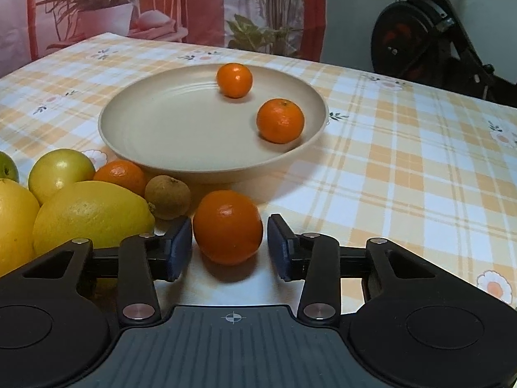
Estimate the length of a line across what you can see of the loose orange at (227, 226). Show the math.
True span ~ 3.6 cm
Endpoints: (216, 190), (239, 264)
Span in the image = sqrt((239 - 216)**2 + (264 - 190)**2) = 77 px
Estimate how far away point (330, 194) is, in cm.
20.0
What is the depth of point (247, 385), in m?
0.039
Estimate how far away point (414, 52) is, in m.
1.046
